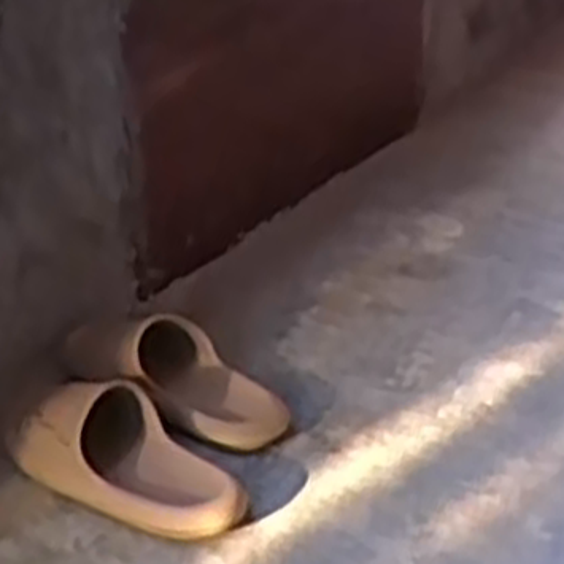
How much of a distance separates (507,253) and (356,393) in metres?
0.383

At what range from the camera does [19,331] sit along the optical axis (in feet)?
3.919

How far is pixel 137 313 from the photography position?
4.407 ft

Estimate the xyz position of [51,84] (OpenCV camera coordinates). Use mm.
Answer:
(-229, -196, 1150)

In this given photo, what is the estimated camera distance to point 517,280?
58.22 inches

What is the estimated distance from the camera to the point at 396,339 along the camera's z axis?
4.320 ft

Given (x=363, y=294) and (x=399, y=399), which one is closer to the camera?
(x=399, y=399)

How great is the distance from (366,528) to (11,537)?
0.312 meters

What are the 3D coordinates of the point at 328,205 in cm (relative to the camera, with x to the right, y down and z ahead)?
(6.3, -10.5, 160.5)

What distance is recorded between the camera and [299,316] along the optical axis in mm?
1352

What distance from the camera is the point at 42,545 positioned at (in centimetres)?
102.8

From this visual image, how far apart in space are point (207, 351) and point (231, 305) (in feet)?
0.743

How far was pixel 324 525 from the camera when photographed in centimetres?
105.5

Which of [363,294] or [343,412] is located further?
[363,294]

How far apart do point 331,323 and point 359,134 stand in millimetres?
652

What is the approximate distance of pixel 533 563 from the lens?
102.6 centimetres

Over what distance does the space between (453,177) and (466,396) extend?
560 millimetres

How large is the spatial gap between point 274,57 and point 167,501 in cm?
95.1

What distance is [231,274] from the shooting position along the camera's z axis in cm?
145.7

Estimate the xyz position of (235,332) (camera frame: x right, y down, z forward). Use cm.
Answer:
(-5.7, 6.2, 145.3)
